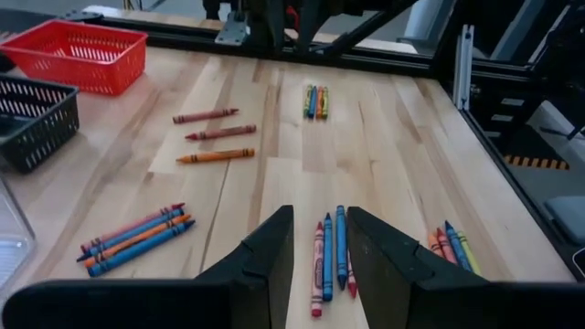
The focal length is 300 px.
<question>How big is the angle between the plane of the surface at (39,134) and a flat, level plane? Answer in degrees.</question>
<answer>78</answer>
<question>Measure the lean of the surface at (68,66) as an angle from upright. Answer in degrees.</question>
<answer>9</answer>
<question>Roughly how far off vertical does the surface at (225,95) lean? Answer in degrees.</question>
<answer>90</answer>
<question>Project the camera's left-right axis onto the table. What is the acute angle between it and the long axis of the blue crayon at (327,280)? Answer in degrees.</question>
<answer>85</answer>
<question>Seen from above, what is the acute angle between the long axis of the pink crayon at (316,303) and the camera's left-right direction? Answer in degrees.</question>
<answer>86</answer>
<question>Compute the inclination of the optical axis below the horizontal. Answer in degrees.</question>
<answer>43</answer>
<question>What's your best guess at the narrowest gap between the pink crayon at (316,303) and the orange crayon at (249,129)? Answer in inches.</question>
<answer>6.6</answer>
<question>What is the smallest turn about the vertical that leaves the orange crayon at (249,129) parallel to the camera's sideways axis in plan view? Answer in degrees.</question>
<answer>21</answer>
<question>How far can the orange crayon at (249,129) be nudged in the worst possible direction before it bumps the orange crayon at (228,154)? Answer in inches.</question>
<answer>1.3</answer>
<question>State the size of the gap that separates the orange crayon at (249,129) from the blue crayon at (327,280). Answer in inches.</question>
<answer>6.4</answer>
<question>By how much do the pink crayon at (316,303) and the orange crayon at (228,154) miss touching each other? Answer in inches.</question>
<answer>4.9</answer>
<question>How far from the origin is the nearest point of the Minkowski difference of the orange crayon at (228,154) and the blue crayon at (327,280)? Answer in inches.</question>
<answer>4.8</answer>
